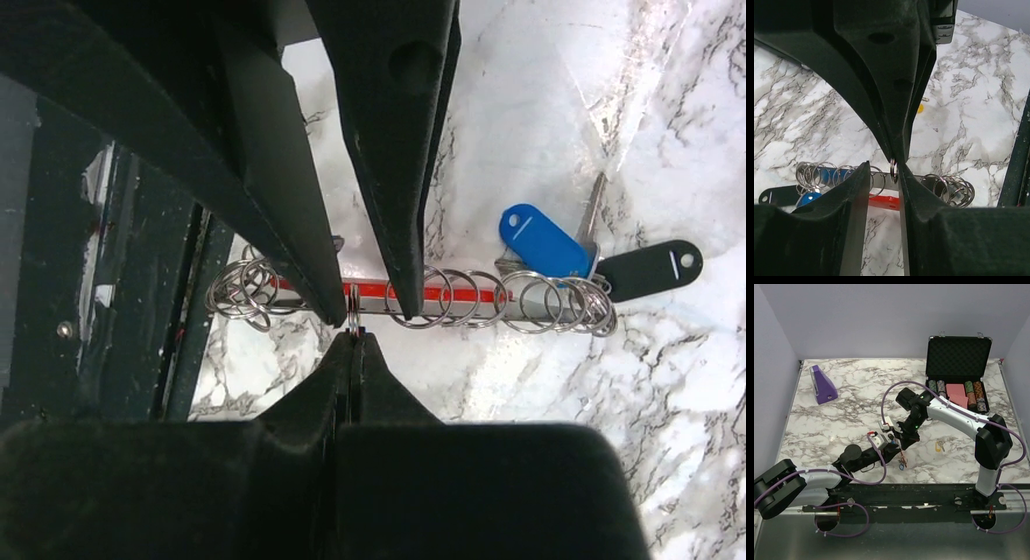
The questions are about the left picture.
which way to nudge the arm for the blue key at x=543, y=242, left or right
Right
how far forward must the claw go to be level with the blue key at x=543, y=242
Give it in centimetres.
6.4 centimetres
